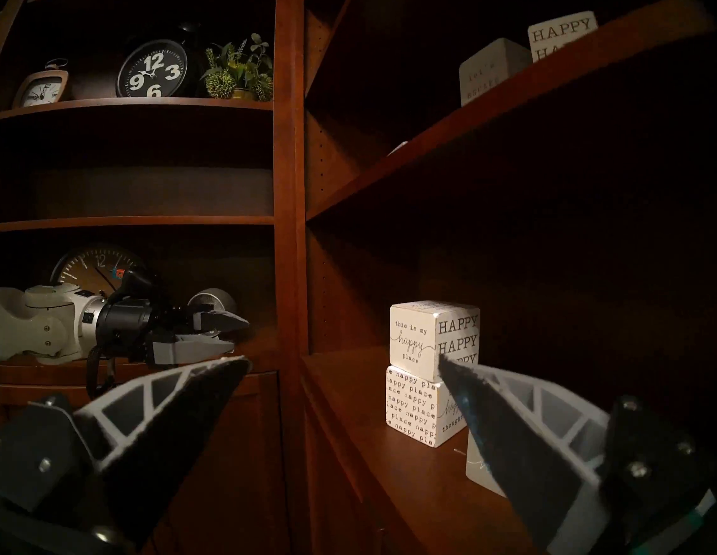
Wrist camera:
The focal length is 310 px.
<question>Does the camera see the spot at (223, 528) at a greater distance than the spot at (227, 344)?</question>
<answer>yes</answer>
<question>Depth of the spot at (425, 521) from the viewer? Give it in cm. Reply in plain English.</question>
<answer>Roughly 22.2 cm from the viewpoint.</answer>
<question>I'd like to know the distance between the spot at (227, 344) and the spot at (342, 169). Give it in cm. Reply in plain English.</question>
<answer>Roughly 47.8 cm in a straight line.</answer>
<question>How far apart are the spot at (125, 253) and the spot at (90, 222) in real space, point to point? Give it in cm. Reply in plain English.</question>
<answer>12.9 cm or so.</answer>
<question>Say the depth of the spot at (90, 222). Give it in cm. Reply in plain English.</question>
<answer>About 53.1 cm.</answer>
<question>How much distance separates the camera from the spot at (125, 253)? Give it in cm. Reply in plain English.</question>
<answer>Depth: 64.8 cm.</answer>
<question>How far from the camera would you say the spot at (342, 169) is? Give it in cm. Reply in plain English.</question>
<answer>Around 67.2 cm.</answer>
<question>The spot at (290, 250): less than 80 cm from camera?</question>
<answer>yes</answer>
